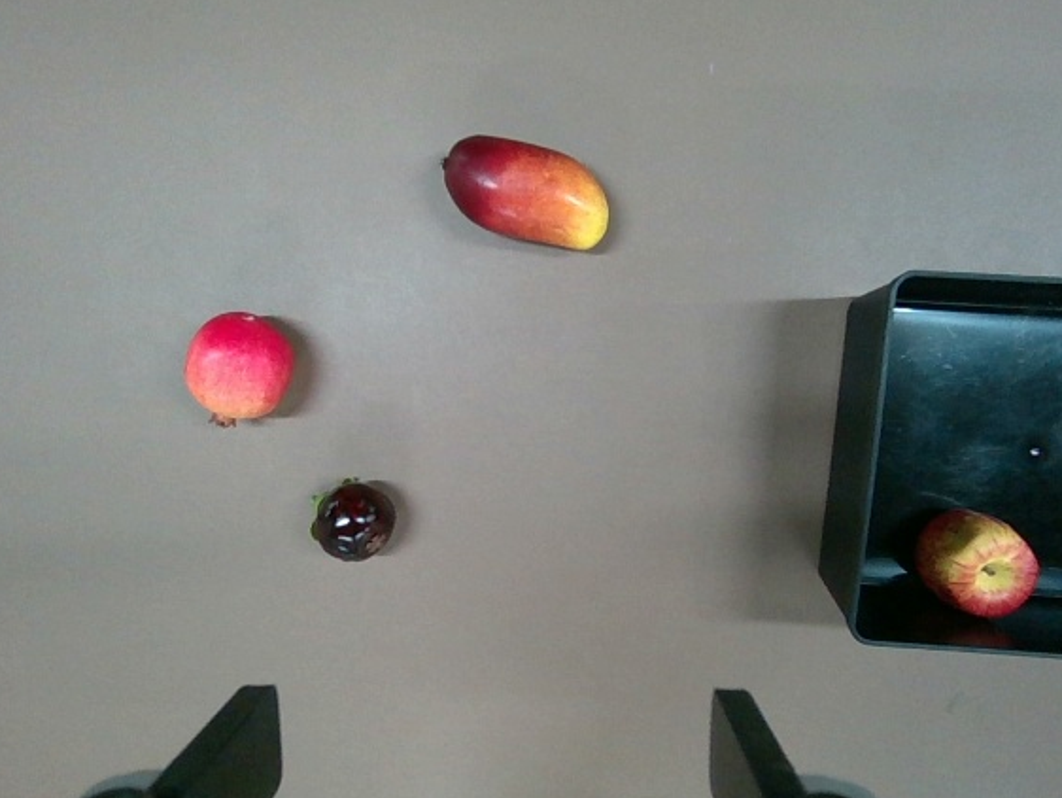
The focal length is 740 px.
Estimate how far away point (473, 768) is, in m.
0.626
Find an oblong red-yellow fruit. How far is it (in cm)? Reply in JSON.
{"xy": [524, 191], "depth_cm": 49.6}
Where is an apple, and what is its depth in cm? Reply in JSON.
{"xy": [977, 564], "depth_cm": 50.4}
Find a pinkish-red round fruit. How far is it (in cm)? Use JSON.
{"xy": [239, 358], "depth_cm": 51.9}
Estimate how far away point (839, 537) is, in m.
0.522
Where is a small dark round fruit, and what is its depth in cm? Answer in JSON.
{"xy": [356, 517], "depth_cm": 54.8}
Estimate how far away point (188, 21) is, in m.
0.546
